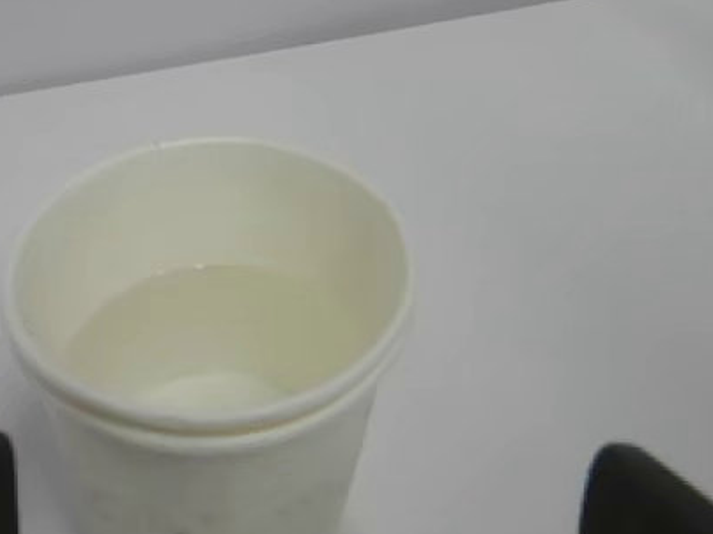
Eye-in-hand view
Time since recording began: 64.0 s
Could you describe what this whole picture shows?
A white cup partly filled with a clear, slightly yellowish-looking liquid stands on a plain white surface. Dark, blurry shapes, probably the gripper's fingers, show at the lower left and lower right edges.
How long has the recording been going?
64.0 seconds
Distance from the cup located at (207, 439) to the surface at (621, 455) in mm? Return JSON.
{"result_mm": 55}
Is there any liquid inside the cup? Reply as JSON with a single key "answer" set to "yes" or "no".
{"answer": "yes"}
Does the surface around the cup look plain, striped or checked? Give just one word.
Plain
